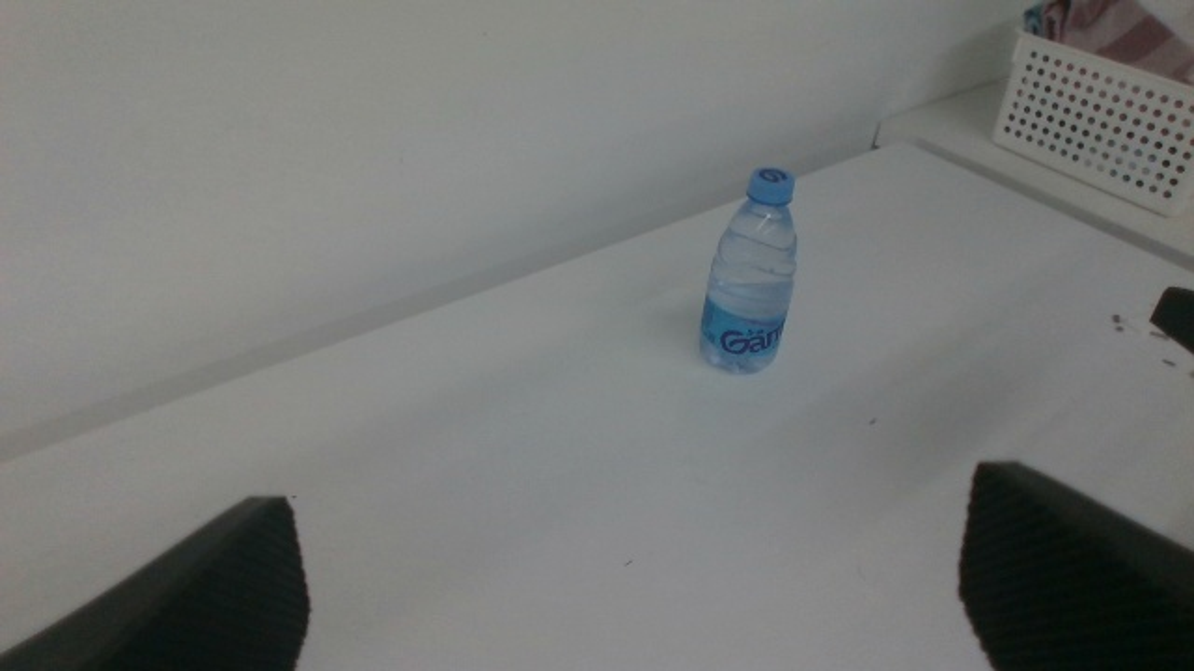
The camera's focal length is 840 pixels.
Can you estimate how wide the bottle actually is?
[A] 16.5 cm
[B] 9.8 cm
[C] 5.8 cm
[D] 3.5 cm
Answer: C
